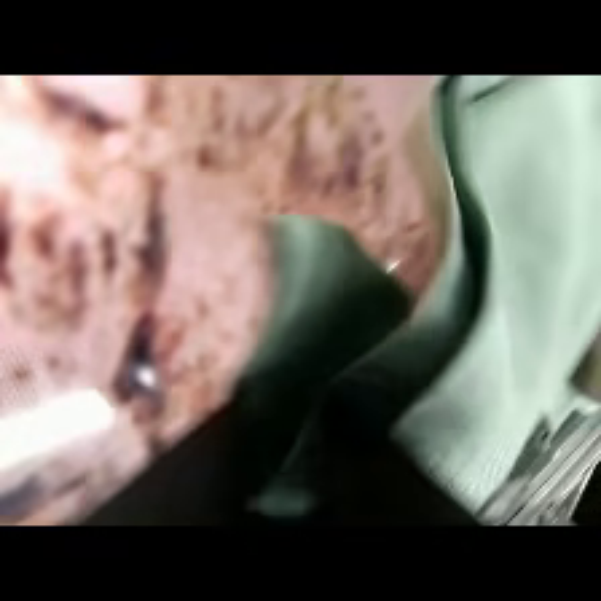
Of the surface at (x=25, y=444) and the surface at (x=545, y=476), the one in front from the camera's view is the surface at (x=25, y=444).
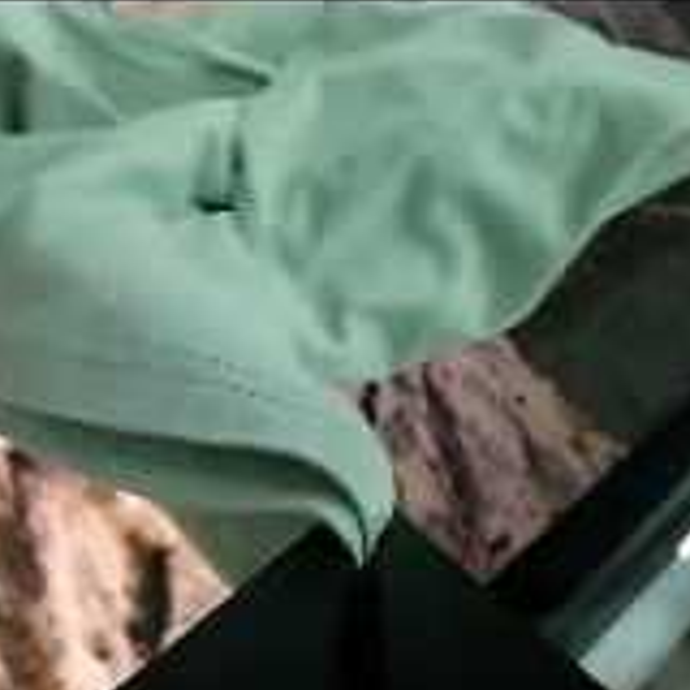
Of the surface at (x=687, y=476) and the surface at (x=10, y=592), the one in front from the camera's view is the surface at (x=10, y=592).
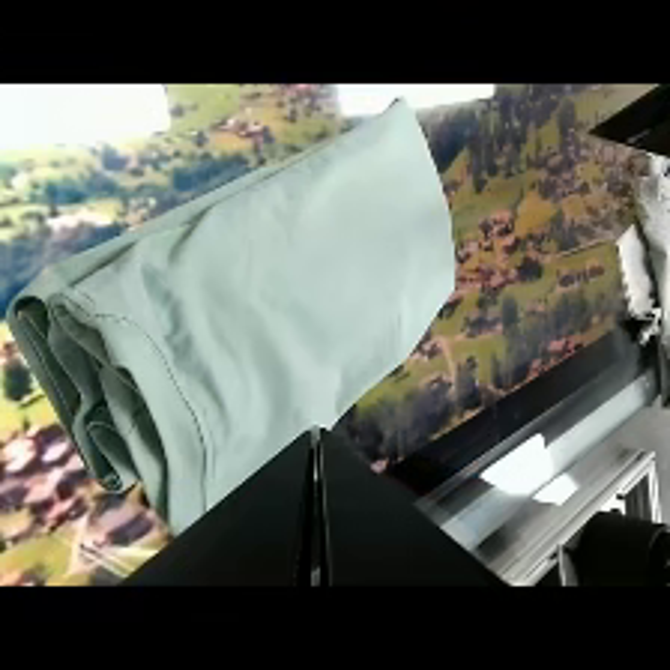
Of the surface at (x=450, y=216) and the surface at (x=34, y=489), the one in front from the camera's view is the surface at (x=34, y=489).
